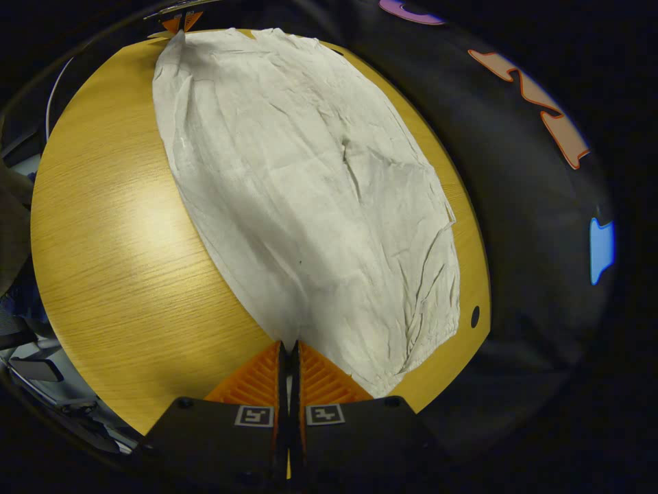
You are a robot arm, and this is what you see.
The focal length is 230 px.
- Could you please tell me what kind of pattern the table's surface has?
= The table's surface has a wood-grain pattern.
- farther from camera: the spot at pixel (312,200) than the desk at pixel (114,234)? True or false?
= True.
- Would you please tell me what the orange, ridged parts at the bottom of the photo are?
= They are the fingers of the gripper.
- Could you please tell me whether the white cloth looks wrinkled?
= Yes, the white cloth looks wrinkled.
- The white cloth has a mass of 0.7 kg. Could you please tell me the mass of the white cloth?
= The white cloth has a mass of 0.7 kg.
